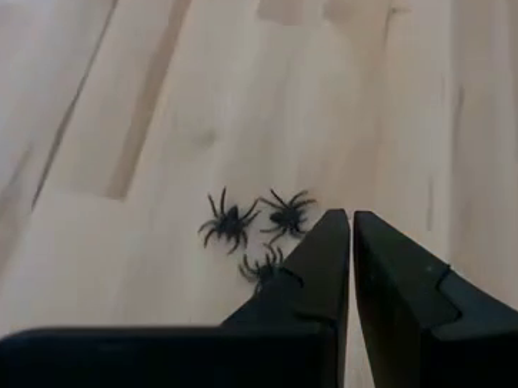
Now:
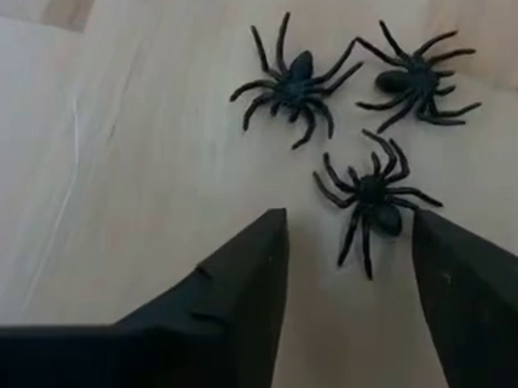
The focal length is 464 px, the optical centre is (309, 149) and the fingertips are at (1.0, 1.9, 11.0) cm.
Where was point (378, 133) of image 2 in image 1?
[270, 243]
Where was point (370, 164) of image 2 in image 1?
[265, 260]
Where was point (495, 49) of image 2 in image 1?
[330, 196]
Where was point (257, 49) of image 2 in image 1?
[211, 205]
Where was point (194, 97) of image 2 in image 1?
[179, 233]
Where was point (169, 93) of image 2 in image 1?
[168, 230]
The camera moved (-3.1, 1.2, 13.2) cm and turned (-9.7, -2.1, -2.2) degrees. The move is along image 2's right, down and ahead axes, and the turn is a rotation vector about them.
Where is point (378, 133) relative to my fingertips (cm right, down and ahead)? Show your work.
Same point in image 1: (270, 243)
Lens distortion: small
With the camera's turn undone = (270, 243) rotated by (9.7, 2.1, 2.2) degrees = (286, 162)
Shift in x = 286 − 378 = -92 px
Pixels from centre = 286 − 309 = -23 px
Depth = (focal length × move right − pixels from centre × move ahead) ÷ shift = (464 × (-3.1) − (-23) × 13.2) ÷ (-92) = (-1438.4 − (-303.6)) ÷ (-92) = -1134.8 ÷ (-92) = 12.3 cm
Right of the camera = (x − centre x) × depth ÷ focal length = (378 − 309) × 12.3 ÷ 464 = 1.8 cm
Down from the camera = (y − centre y) × depth ÷ focal length = (133 − 149) × 12.3 ÷ 464 = -0.4 cm
Offset = (right, down, depth) − fingertips = (1.8, -0.4, 12.3) − (1.0, 1.9, 11.0) = (0.8, -2.3, 1.3) cm
Between the fingers? no
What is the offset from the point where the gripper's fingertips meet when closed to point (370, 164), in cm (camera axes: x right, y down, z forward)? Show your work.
Same point in image 1: (265, 260)
Lens distortion: small
With the camera's turn undone = (265, 260) rotated by (9.7, 2.1, 2.2) degrees = (280, 178)
Shift in x = 280 − 370 = -90 px
Pixels from centre = 280 − 309 = -29 px
Depth = (focal length × move right − pixels from centre × move ahead) ÷ shift = (464 × (-3.1) − (-29) × 13.2) ÷ (-90) = (-1438.4 − (-382.8)) ÷ (-90) = -1055.6 ÷ (-90) = 11.7 cm
Right of the camera = (x − centre x) × depth ÷ focal length = (370 − 309) × 11.7 ÷ 464 = 1.5 cm
Down from the camera = (y − centre y) × depth ÷ focal length = (164 − 149) × 11.7 ÷ 464 = 0.4 cm
Offset = (right, down, depth) − fingertips = (1.5, 0.4, 11.7) − (1.0, 1.9, 11.0) = (0.5, -1.5, 0.7) cm
Between the fingers? maybe
